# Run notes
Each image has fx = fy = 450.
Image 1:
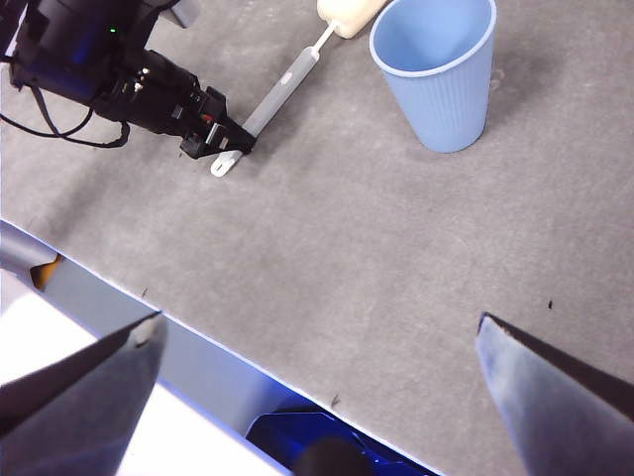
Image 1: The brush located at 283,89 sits 36.6 centimeters from the gripper's fingertips.
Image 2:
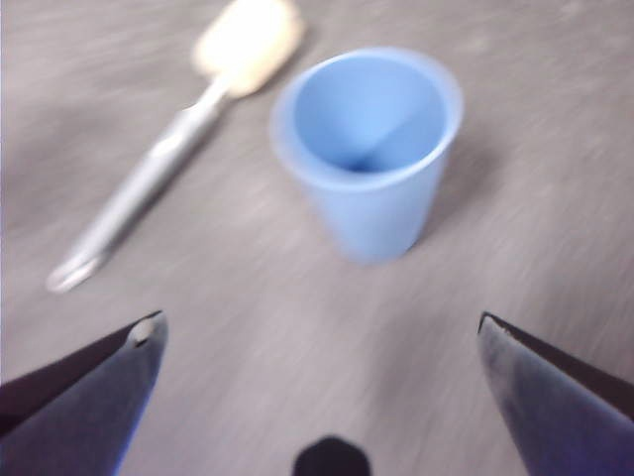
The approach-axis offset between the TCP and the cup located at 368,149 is 15.6 centimeters.
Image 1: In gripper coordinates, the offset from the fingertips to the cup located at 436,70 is 7.0 centimeters to the right, 6.8 centimeters up and 18.1 centimeters forward.
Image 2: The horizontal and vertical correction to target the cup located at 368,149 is 2.7 centimeters to the right and 2.4 centimeters up.
